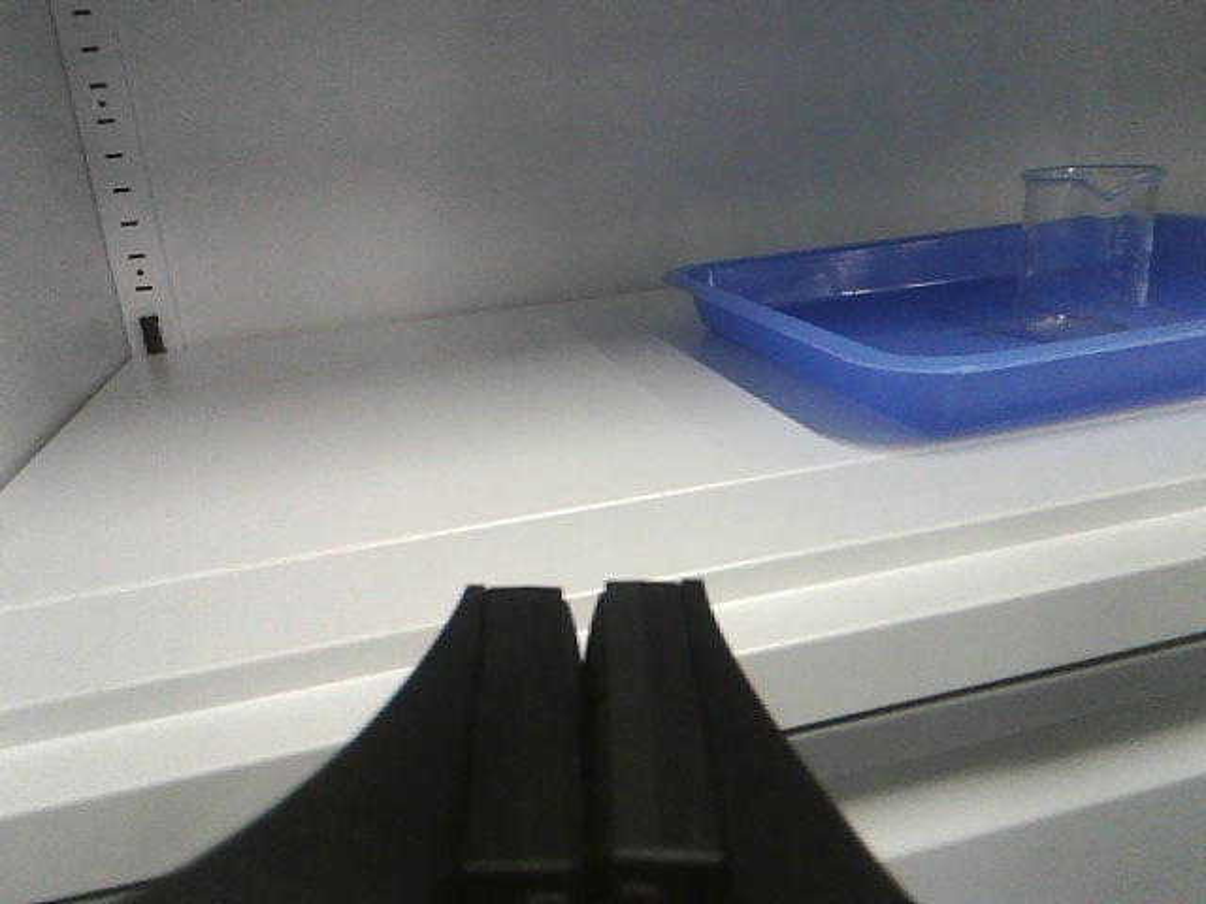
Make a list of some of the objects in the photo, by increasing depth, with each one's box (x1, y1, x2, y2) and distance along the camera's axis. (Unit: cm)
clear glass beaker: [1019, 164, 1165, 339]; 42.5 cm
blue plastic tray: [665, 215, 1206, 435]; 46.0 cm

